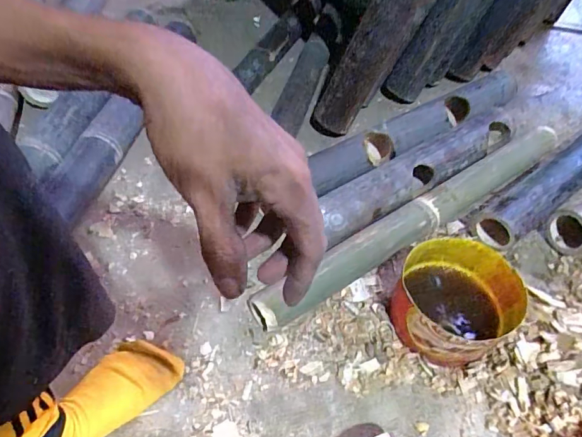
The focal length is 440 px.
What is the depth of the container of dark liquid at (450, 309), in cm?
59.2
